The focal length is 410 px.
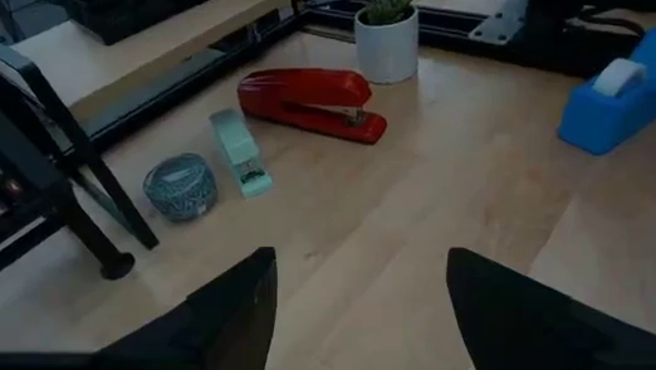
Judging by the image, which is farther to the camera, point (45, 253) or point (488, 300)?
point (45, 253)

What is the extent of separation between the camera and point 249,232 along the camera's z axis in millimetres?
363

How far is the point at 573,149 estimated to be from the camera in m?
0.37

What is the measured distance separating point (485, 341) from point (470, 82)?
17.36 inches

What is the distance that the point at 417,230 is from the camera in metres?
0.34

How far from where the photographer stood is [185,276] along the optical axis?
1.114 ft

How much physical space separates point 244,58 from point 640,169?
50.4cm

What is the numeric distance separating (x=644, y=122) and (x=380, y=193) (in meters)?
0.25

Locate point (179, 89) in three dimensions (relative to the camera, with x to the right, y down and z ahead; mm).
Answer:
(-204, -130, 556)

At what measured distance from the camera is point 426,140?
41.6 cm

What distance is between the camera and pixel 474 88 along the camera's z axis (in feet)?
1.53

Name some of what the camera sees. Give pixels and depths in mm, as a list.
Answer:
- small green stapler [239, 154]: 374 mm
- round tin [181, 185]: 364 mm
- white plant pot [387, 42]: 467 mm
- red stapler [312, 101]: 432 mm

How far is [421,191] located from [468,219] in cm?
4.9

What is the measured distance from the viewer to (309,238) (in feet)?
1.14

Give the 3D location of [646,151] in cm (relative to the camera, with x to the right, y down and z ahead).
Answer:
(27.9, -2.9, 35.6)

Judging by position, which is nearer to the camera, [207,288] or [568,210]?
[207,288]

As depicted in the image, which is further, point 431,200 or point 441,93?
point 441,93

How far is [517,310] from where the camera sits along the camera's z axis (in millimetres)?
74
